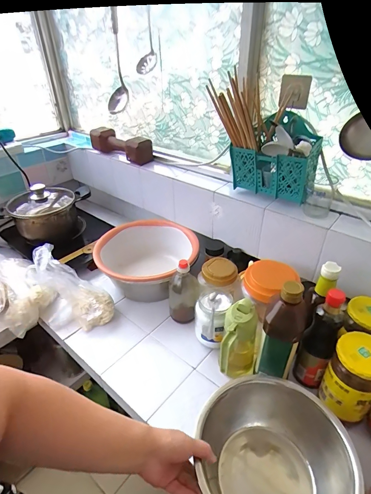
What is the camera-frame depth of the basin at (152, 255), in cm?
87.1
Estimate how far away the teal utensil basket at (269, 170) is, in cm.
67.5
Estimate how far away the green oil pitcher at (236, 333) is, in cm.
61.5
